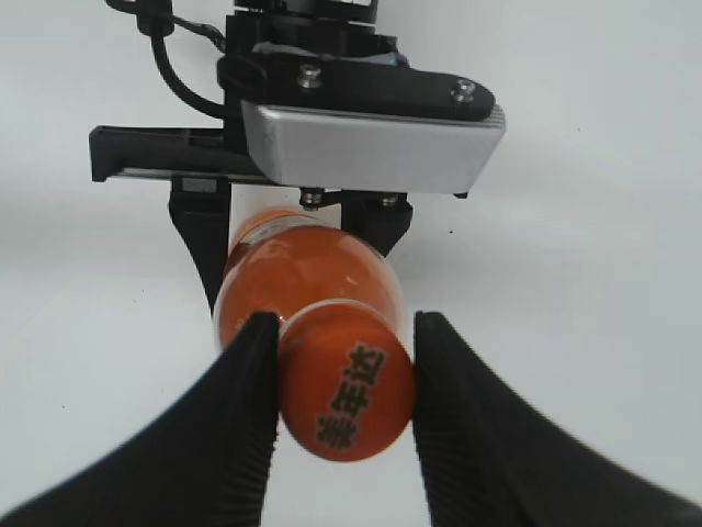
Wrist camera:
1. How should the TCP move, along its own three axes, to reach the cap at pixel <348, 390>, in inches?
0.0 inches left, 0.1 inches down and 0.4 inches back to get there.
